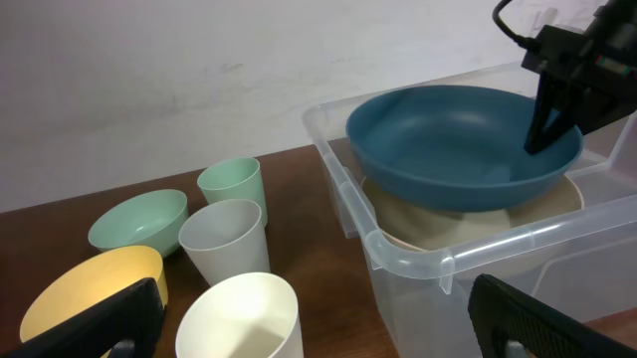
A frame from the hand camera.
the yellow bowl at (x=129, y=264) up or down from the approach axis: down
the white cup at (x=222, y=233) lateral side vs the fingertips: left
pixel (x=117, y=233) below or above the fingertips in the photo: above
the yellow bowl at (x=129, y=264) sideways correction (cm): left by 20.2
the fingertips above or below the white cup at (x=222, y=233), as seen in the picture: below
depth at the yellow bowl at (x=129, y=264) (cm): 34.1
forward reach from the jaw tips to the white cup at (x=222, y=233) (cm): 20.3
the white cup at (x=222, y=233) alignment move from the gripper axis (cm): left by 10.0 and down by 12.3
